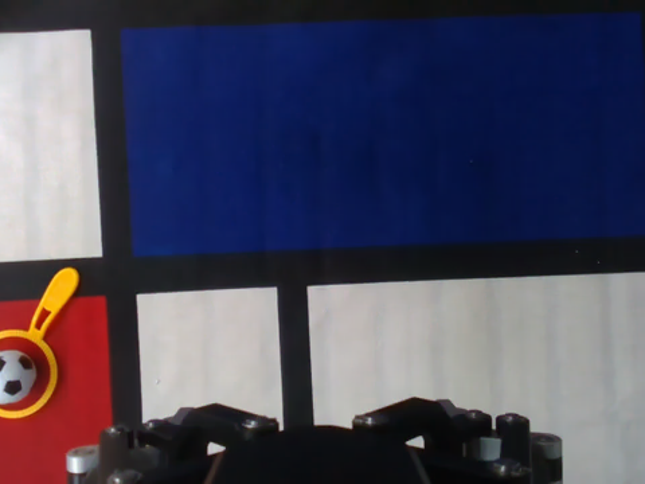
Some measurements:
Input: Is the camera more than 30in away from the point at column 453, row 254?
A) No
B) Yes
Output: A
Input: Could you estimate how far the point at column 262, row 200 is from the camera?
A) 7.6in
B) 3.5in
C) 16.7in
Output: C
Input: I'm wondering how far the point at column 618, row 200 is from the point at column 453, row 254.
A) 1.4in
B) 2.6in
C) 4.8in
D) 8.7in
Output: C
Input: Find the depth of the point at column 66, row 390.
A) 7.8in
B) 1.7in
C) 16.7in
D) 3.6in
Output: C
